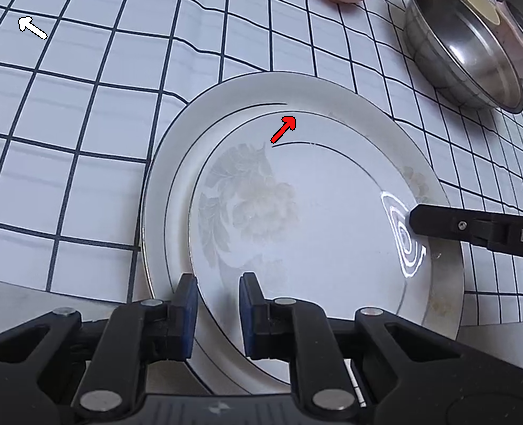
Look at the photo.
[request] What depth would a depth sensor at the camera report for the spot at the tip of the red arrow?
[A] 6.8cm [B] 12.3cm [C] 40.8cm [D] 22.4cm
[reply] D
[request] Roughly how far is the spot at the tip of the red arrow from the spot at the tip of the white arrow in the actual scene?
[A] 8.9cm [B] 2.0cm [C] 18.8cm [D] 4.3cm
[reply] C
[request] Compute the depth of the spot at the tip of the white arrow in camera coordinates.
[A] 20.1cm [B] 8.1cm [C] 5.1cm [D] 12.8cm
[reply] A
